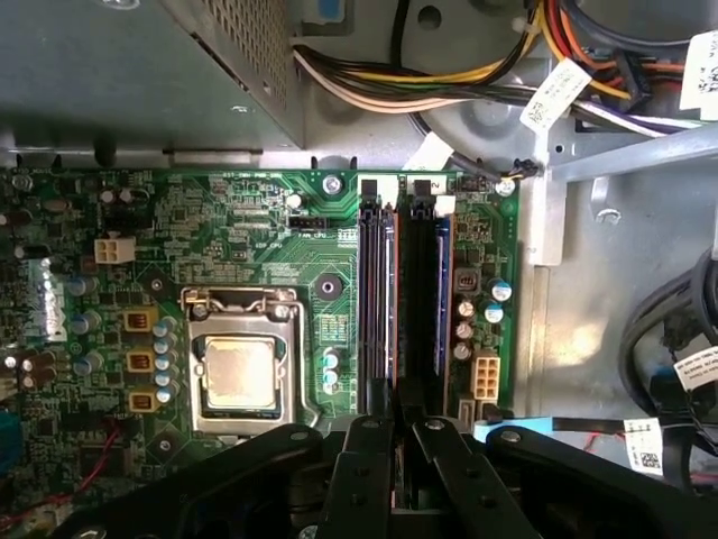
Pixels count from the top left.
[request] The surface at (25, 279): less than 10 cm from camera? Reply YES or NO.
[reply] NO
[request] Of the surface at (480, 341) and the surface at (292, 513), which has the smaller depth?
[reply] The surface at (292, 513)
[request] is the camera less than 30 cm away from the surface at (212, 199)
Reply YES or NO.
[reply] YES
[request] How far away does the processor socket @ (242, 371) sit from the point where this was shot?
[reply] 19.2 cm
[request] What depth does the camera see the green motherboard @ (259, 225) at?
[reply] 18.8 cm
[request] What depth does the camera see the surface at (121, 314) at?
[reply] 19.4 cm
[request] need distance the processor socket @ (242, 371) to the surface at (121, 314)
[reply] 5.9 cm
